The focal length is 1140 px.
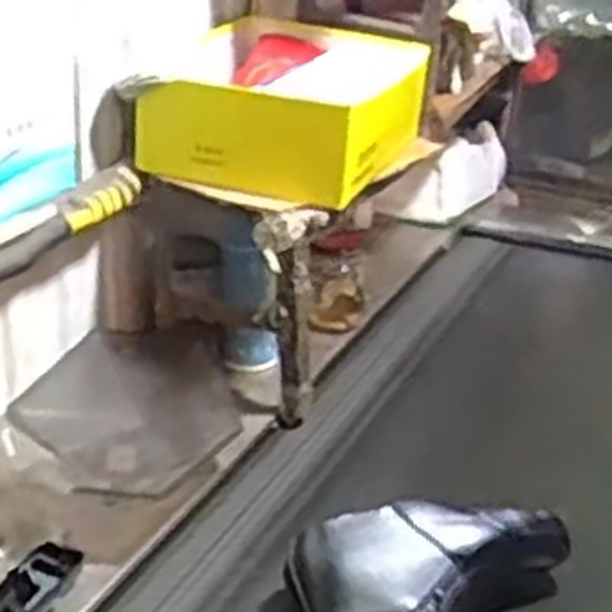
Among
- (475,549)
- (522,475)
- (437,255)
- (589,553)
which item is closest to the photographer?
(475,549)

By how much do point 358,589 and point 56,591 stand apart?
30.2cm

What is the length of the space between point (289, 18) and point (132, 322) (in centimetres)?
47.8

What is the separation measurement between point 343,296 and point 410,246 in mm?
342

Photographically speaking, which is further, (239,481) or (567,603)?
(239,481)

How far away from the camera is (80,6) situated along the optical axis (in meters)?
1.274

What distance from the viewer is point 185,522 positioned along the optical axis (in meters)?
1.359

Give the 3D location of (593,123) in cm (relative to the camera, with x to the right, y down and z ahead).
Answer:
(51.3, -33.1, 210.3)

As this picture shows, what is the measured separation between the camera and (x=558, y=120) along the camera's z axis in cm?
215.4

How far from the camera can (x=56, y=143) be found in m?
1.309

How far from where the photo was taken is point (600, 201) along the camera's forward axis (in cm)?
220.2

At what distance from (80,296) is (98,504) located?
0.341 m

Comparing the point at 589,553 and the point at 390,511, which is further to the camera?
the point at 589,553

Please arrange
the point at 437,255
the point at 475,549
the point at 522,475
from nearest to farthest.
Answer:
the point at 475,549, the point at 522,475, the point at 437,255

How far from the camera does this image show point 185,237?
1.522m

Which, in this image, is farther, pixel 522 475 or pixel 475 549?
pixel 522 475

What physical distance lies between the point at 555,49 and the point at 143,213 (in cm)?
90.9

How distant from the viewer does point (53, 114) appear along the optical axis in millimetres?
1289

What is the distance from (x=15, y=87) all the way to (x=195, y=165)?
0.868ft

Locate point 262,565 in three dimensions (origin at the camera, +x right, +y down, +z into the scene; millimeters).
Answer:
(-50, 284, 1285)

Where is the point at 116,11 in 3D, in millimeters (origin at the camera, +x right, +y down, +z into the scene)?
(-229, -357, 1352)

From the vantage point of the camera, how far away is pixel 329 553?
3.895 ft

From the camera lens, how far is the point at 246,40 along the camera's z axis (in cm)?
161.9
